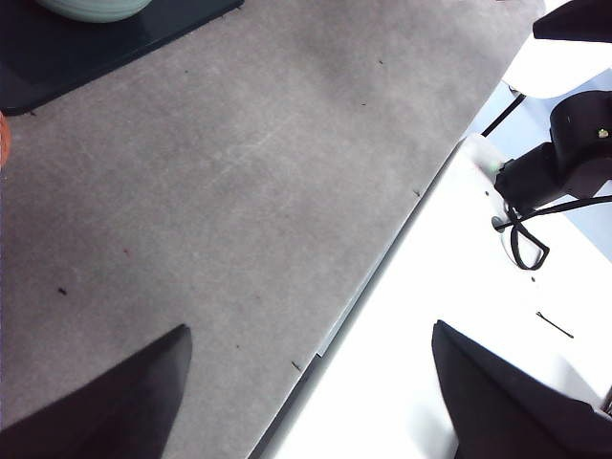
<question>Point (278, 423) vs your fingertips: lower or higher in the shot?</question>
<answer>Lower</answer>
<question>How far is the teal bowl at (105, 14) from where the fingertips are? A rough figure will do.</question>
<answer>Roughly 29 cm</answer>
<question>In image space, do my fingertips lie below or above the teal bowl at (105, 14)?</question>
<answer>Below</answer>
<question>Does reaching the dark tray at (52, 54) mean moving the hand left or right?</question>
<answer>Left</answer>
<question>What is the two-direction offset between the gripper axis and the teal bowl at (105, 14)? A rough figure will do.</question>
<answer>Left 15 cm / up 11 cm</answer>
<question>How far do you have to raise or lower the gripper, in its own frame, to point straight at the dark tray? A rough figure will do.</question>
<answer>Up 8 cm</answer>
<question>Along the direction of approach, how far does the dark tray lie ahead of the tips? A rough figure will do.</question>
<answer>Roughly 22 cm</answer>
